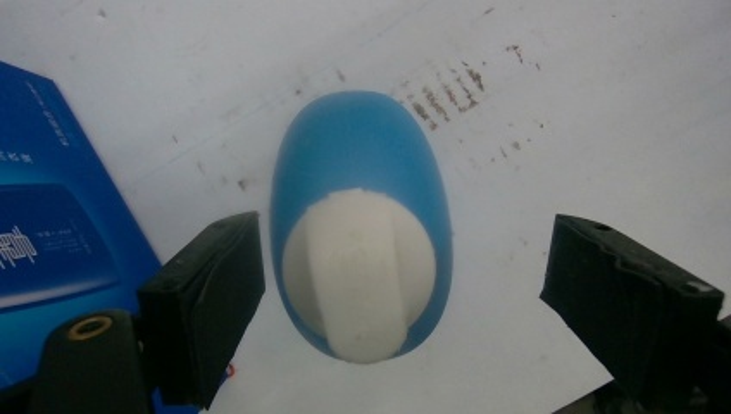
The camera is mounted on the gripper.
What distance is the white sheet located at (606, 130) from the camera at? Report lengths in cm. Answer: 26.4
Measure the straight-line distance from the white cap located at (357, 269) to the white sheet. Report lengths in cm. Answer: 26.8
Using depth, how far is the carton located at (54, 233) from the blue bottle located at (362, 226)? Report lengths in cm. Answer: 20.2
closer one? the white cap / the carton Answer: white cap
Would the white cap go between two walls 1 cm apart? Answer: No
